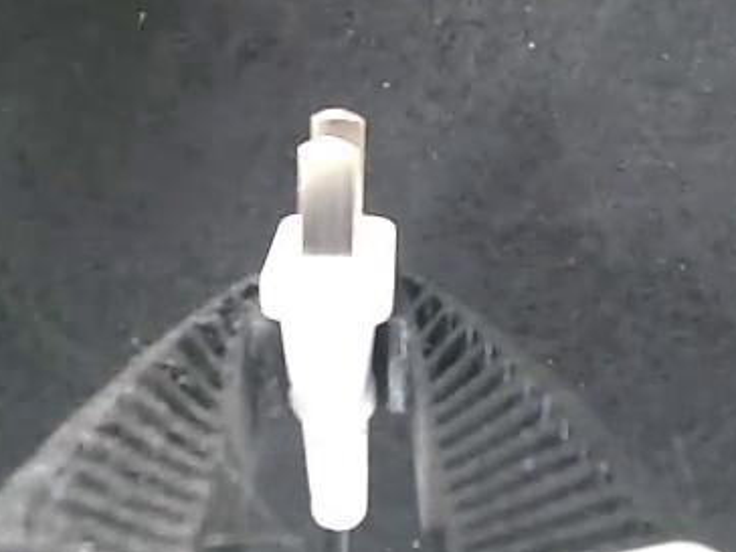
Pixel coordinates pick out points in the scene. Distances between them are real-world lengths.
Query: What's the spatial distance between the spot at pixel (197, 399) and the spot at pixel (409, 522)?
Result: about 72 mm
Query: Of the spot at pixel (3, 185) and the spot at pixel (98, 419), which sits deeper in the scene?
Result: the spot at pixel (3, 185)
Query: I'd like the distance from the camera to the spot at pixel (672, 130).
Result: about 153 mm
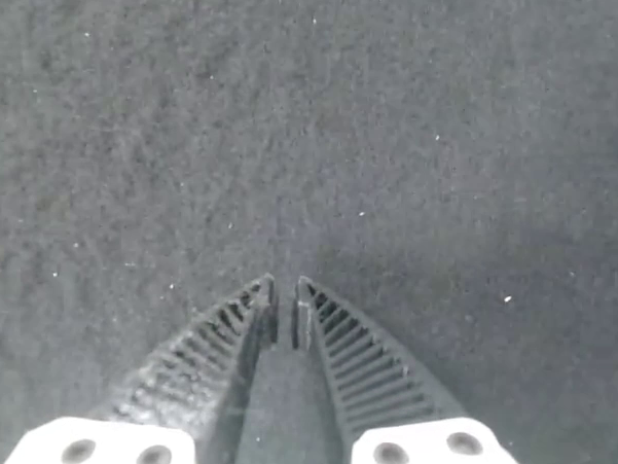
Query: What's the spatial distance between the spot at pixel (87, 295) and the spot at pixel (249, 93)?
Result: about 78 mm
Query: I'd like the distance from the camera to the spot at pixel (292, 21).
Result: about 147 mm
